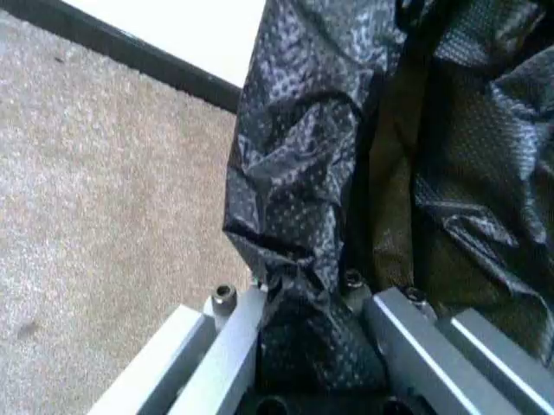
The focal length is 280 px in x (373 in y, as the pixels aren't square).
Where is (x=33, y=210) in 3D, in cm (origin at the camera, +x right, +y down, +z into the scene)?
(-30.9, 0.1, 34.9)

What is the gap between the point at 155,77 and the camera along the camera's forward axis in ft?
1.537

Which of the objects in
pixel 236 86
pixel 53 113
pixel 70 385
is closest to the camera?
pixel 70 385

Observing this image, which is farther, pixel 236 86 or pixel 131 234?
pixel 236 86

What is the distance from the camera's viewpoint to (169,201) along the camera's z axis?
444 millimetres

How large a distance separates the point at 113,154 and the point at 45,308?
0.177m

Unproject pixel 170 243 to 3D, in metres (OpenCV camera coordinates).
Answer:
(-0.163, 0.039, 0.430)

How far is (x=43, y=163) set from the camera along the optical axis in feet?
1.204

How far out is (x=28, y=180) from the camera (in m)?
0.355

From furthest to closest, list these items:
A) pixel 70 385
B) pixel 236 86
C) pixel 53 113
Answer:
pixel 236 86 > pixel 53 113 > pixel 70 385

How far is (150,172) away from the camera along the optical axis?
438 millimetres

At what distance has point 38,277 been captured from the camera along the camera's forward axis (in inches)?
13.17

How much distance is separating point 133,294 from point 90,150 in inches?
6.64

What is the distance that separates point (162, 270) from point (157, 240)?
0.034m

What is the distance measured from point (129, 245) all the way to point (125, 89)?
7.56 inches

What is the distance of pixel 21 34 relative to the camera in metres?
0.385

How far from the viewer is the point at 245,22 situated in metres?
0.396

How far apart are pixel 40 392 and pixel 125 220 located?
0.581 ft

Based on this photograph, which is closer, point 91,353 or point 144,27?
point 91,353

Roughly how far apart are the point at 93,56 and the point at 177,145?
15.9cm

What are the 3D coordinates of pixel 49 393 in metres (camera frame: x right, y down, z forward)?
(-0.259, 0.157, 0.314)

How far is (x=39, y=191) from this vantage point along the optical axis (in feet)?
1.171

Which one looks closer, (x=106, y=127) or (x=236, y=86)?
(x=106, y=127)
